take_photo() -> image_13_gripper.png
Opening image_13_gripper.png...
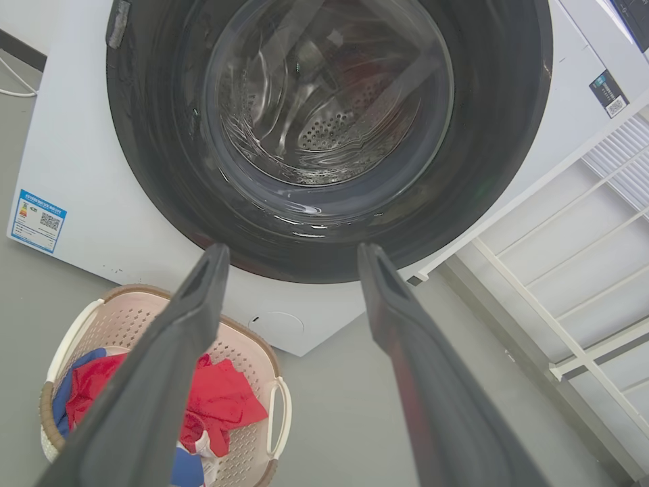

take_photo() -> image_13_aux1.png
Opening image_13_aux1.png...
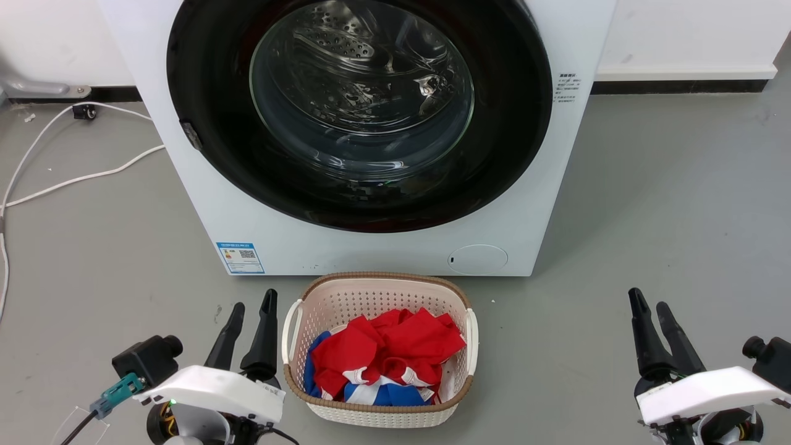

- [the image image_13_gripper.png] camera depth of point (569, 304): 183 centimetres
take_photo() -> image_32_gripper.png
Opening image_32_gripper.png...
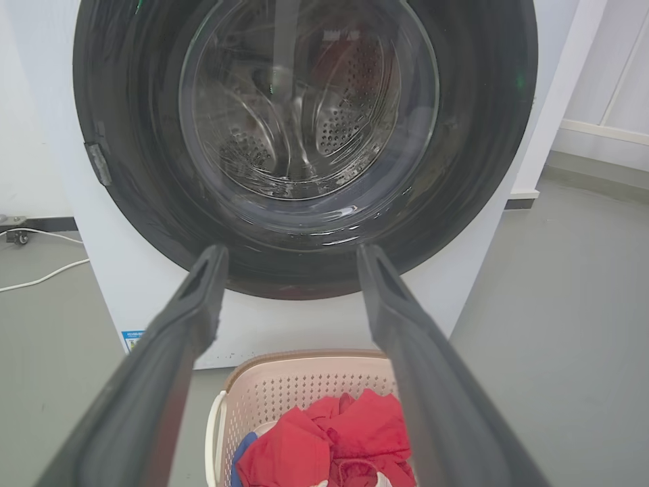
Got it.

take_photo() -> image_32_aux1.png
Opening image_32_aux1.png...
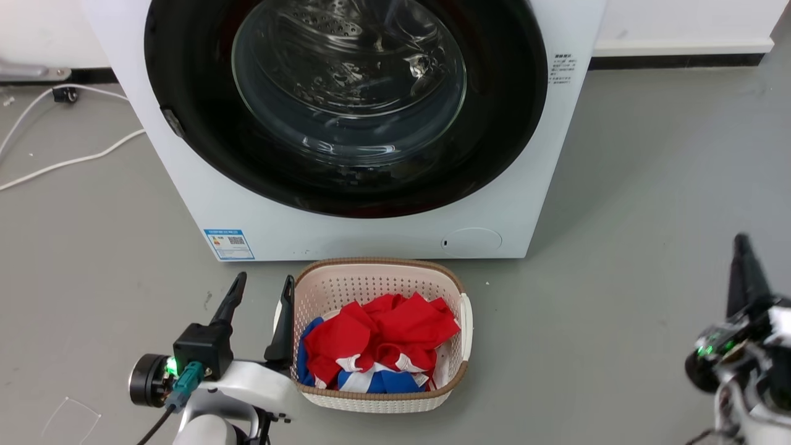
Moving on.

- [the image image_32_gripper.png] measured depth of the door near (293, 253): 46 centimetres
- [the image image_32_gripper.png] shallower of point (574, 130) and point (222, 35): Point (222, 35)
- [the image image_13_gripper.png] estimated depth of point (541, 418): 151 centimetres
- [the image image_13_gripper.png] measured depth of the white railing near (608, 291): 166 centimetres
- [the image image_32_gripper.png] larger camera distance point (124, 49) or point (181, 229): Point (181, 229)
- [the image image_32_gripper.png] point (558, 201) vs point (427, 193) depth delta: 93 centimetres
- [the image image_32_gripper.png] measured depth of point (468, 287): 60 centimetres
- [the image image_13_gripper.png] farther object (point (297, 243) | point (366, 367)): Point (366, 367)
